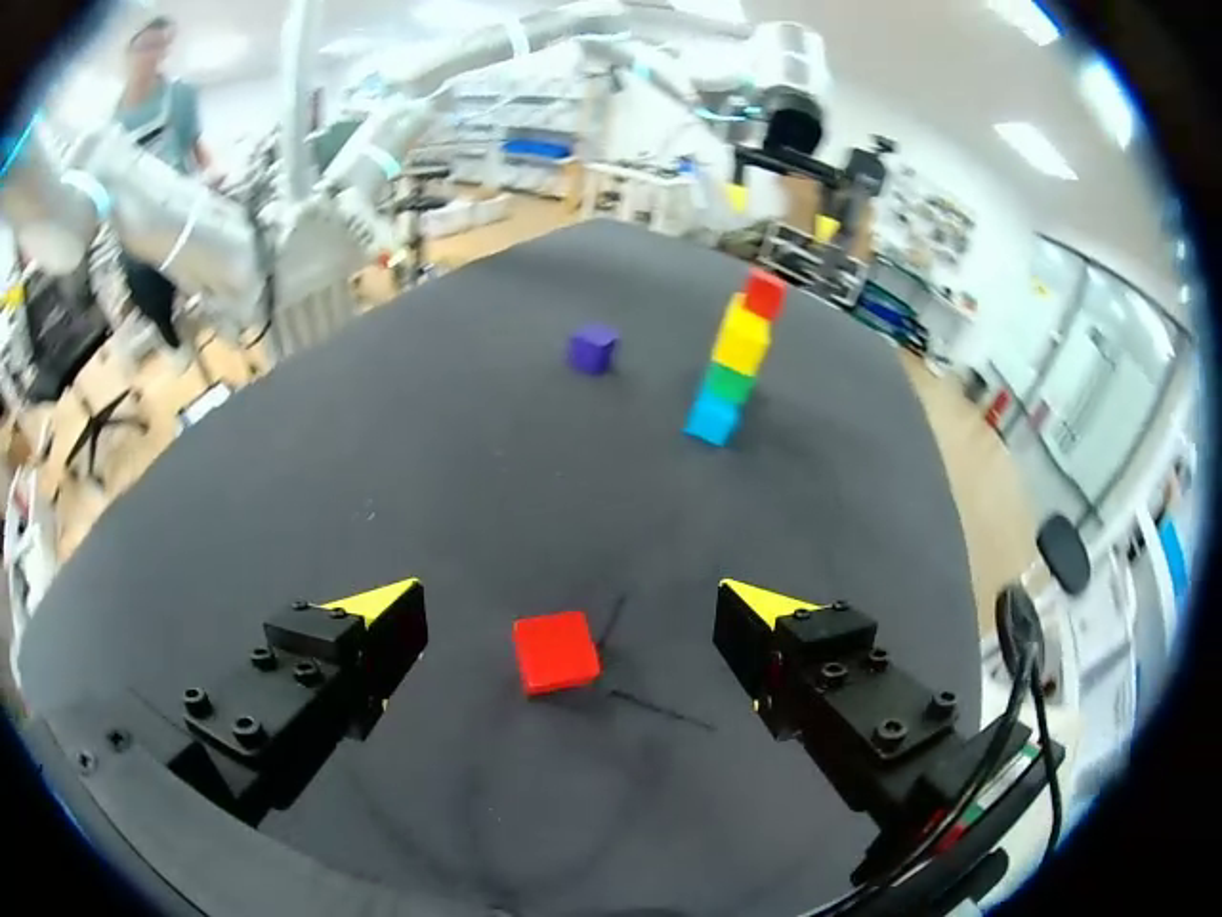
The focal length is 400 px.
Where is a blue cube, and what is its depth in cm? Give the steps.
Position in the image: (715, 419)
Edges: (691, 410), (734, 431)
Size in the image = sqrt((734 - 691)**2 + (431 - 410)**2) = 48 px
Actual size ~ 3.7 cm
Depth = focal length * actual size / size in the image = 400 * 3.7 / 48 = 30.8 cm
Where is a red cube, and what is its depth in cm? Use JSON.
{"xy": [558, 654], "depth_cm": 14.7}
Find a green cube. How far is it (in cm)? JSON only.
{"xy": [732, 386], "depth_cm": 28.3}
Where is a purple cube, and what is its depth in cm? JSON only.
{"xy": [592, 348], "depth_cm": 32.1}
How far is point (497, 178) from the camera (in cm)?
405.3
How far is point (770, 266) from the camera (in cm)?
333.0
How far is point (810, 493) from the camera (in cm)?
28.6
